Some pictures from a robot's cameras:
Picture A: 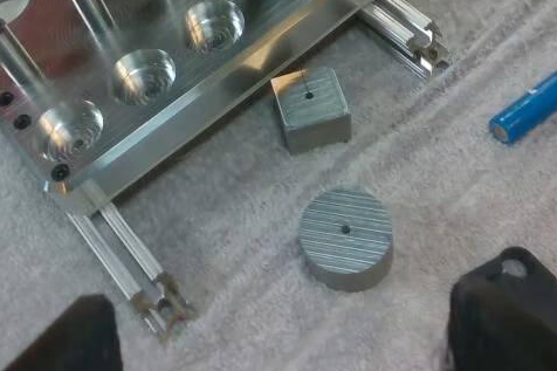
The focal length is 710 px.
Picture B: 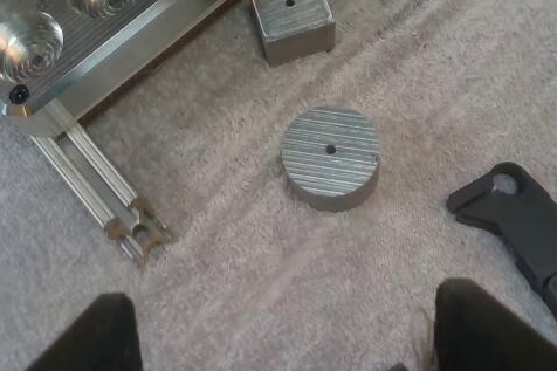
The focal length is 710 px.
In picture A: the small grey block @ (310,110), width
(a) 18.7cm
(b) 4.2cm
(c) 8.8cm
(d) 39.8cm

b

